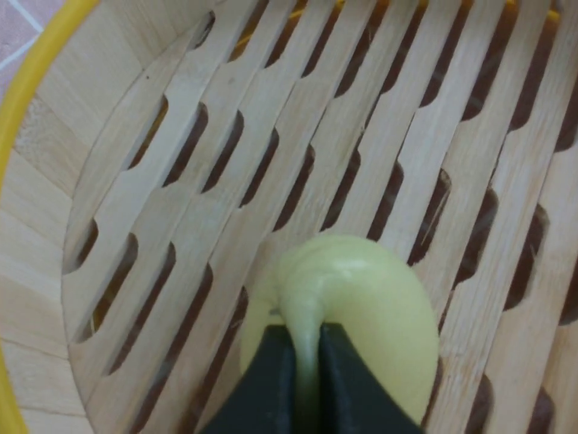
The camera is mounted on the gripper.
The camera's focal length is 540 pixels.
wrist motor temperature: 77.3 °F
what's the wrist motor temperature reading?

77.3 °F

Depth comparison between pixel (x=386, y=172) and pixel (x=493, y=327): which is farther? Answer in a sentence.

Pixel (x=386, y=172), it's more distant.

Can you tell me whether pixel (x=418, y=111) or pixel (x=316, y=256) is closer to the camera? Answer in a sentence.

Pixel (x=316, y=256) is closer to the camera.

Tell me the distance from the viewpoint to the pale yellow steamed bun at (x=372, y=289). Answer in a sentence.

I'd say 13cm.

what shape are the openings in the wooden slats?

long narrow slots with rounded ends

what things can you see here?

a slatted wooden steamer basket with a yellow rim, a pale yellow-green bun-like item, and part of the gripper.

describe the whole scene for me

the camera looks down into a round basket made of light wooden slats with rows of slots. a smooth, pale yellow-green item that looks like a bun sits on the slats, with the gripper in front of it. a yellow rim runs around the basket, and a bit of pinkish surface shows in the top left corner.

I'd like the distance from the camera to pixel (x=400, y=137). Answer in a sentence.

It's roughly 18cm from the lens.

